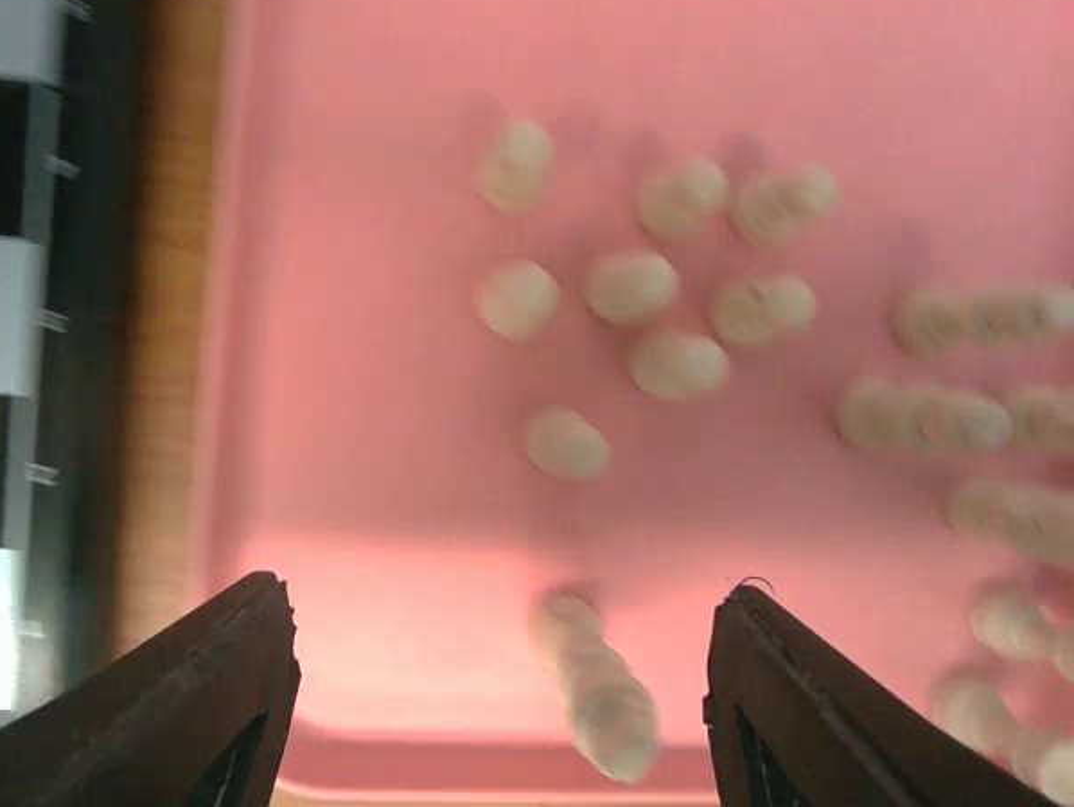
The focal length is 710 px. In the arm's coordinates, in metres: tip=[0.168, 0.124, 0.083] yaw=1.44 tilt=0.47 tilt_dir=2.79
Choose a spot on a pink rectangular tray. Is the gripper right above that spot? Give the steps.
Pink rectangular tray: pixel (365, 475)
Spot straight below the gripper: (475, 519)
Error right in the image ≈ -0.026 m
Error up in the image ≈ 0.011 m
Image right, in the arm's axes = (cos(yaw), sin(yaw)) = (cos(1.44), sin(1.44)) = (0.130, 0.991)
Image up, in the arm's axes = (-sin(yaw), cos(yaw)) = (-0.991, 0.130)
Move = error right * image right + error up * image up = -0.026 * (0.130, 0.991) + 0.011 * (-0.991, 0.130) = (-0.014, -0.024) m
Target = tip + move = (0.168, 0.124) + (-0.014, -0.024) = (0.154, 0.100) m
Distance to move = sqrt((-0.014)^2 + (-0.024)^2) = 0.028 m
Lined up (within 0.02 m)? 0.028 >= 0.02, so no
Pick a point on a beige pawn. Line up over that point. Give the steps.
Beige pawn: pixel (676, 200)
Spot straight below the gripper: (475, 519)
Error right in the image ≈ 0.043 m
Error up in the image ≈ 0.073 m
Image right, in the arm's axes = (cos(yaw), sin(yaw)) = (cos(1.44), sin(1.44)) = (0.130, 0.991)
Image up, in the arm's axes = (-sin(yaw), cos(yaw)) = (-0.991, 0.130)
Move = error right * image right + error up * image up = 0.043 * (0.130, 0.991) + 0.073 * (-0.991, 0.130) = (-0.067, 0.052) m
Target = tip + move = (0.168, 0.124) + (-0.067, 0.052) = (0.101, 0.176) m
Distance to move = sqrt((-0.067)^2 + 0.052^2) = 0.085 m
Lined up before the move (within 0.02 m)? 0.085 >= 0.02, so no
